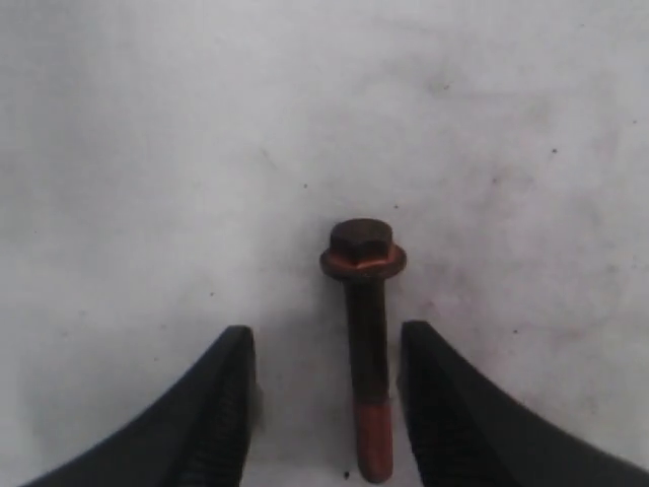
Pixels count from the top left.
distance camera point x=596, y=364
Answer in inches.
5.5 inches.

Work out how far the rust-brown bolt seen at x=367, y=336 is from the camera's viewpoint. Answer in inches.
Somewhere near 4.8 inches.

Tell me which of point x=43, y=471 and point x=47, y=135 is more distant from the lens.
Point x=43, y=471 is more distant.

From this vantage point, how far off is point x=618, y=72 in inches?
Roughly 4.8 inches.

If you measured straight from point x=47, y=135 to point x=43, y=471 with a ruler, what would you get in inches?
3.7 inches or so.

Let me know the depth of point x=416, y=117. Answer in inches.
That's 4.8 inches.

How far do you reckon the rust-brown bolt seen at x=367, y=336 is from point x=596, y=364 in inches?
I'd say 2.7 inches.

